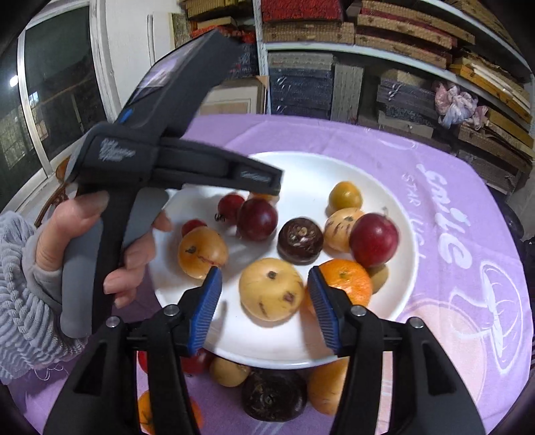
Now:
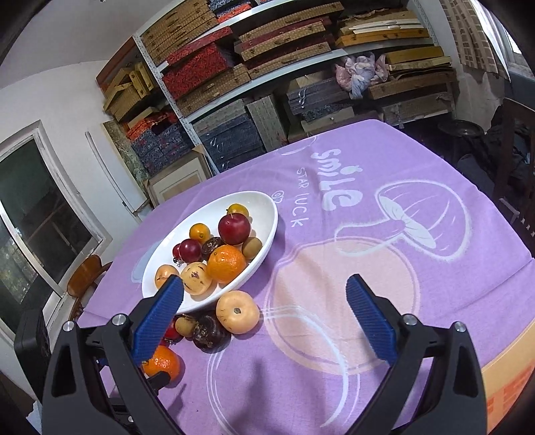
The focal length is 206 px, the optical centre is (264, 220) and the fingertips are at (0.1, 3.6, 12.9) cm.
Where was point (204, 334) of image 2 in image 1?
[270, 404]
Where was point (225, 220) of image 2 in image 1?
[374, 225]
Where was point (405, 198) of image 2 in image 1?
[498, 289]
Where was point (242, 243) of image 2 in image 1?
[371, 269]
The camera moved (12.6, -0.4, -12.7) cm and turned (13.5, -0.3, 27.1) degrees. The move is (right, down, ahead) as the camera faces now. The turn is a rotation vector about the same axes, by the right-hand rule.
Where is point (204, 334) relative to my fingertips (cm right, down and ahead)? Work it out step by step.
Match in image 1: (270, 404)
Lens distortion: too large to triangulate
Depth ≈ 18.9 cm
Right of the camera ≈ -6.4 cm
Down from the camera ≈ 12.2 cm
Offset = (right, down, depth) - fingertips = (-6.4, 12.2, 18.9) - (0.1, 3.6, 12.9) = (-6.5, 8.6, 6.0) cm
Between the fingers? no
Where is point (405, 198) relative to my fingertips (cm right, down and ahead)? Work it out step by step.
Match in image 1: (498, 289)
Lens distortion: too large to triangulate
Depth ≈ 23.3 cm
Right of the camera ≈ 19.4 cm
Down from the camera ≈ -3.0 cm
Offset = (right, down, depth) - fingertips = (19.4, -3.0, 23.3) - (0.1, 3.6, 12.9) = (19.3, -6.6, 10.4) cm
Between the fingers? no
